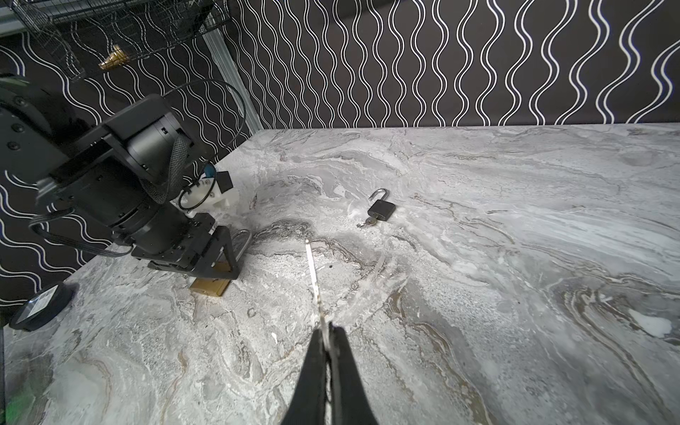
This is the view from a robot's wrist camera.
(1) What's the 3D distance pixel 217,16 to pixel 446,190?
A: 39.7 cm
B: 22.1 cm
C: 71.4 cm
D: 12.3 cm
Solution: C
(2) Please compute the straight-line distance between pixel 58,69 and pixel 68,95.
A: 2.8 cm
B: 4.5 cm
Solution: B
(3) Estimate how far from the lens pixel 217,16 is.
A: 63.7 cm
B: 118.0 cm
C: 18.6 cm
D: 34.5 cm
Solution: A
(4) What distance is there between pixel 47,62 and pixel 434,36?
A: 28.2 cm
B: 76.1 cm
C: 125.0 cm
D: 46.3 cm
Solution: B
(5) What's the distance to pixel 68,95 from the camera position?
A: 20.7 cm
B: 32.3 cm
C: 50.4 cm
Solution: C
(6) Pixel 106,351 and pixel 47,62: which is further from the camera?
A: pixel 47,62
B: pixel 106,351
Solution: A
